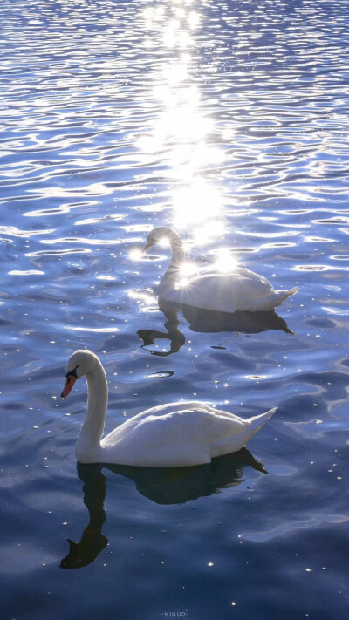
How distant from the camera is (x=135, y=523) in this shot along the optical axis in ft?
26.9

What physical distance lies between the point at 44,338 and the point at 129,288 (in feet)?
7.55

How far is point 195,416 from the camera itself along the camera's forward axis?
8953mm

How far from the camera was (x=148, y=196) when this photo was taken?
738 inches

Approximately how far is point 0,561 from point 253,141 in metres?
16.8

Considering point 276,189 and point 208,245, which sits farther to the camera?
point 276,189

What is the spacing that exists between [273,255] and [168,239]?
5.84ft

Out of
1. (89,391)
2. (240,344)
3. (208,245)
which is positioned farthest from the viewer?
(208,245)

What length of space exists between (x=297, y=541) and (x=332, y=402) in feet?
8.90

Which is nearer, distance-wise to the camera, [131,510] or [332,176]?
[131,510]

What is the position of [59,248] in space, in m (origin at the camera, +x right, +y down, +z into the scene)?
(-1.90, -1.02, 15.52)

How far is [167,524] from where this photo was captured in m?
8.15

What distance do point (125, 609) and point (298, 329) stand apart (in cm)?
599

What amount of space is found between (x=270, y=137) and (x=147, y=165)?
372 centimetres

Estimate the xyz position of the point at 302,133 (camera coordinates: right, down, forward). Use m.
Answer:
(3.18, -4.38, 23.34)

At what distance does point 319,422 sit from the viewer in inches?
388

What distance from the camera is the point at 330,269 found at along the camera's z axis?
1449 cm

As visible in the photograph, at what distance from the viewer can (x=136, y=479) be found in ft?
29.2

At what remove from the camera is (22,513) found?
8.34 meters

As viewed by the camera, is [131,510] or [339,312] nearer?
[131,510]

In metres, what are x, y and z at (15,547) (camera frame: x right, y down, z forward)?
(-1.34, 2.00, 7.89)

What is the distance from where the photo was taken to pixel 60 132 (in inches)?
944

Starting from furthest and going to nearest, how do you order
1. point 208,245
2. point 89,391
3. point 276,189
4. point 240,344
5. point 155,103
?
1. point 155,103
2. point 276,189
3. point 208,245
4. point 240,344
5. point 89,391
